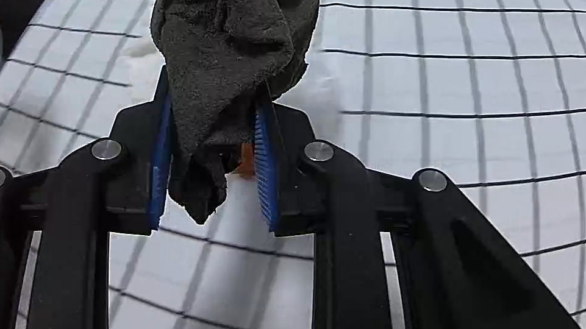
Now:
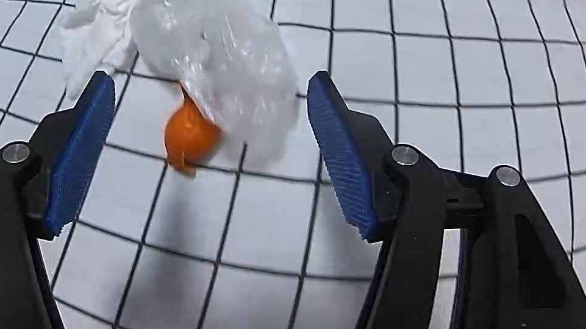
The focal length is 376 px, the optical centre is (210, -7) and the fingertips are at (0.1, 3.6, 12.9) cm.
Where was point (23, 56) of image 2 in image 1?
[91, 82]
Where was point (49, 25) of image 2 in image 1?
[113, 54]
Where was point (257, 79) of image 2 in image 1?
[307, 99]
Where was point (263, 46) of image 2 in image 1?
[311, 70]
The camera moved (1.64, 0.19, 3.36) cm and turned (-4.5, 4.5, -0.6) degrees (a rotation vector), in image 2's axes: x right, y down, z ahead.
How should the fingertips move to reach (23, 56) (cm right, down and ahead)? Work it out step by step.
Match in image 1: (91, 82)
Lens distortion: too large to triangulate
Estimated depth: about 24.2 cm
Right of the camera: about -13.4 cm
Down from the camera: about 4.5 cm
From the fingertips = (right, down, depth) - fingertips = (-13.4, 4.5, 24.2) - (0.1, 3.6, 12.9) = (-13.5, 0.9, 11.3) cm
Would the fingertips close on that exact spot? no
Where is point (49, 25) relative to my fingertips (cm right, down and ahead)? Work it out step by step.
Match in image 1: (113, 54)
Lens distortion: too large to triangulate
Estimated depth: about 25.9 cm
Right of the camera: about -11.9 cm
Down from the camera: about 2.3 cm
From the fingertips = (right, down, depth) - fingertips = (-11.9, 2.3, 25.9) - (0.1, 3.6, 12.9) = (-12.0, -1.3, 13.0) cm
Would the fingertips close on that exact spot? no
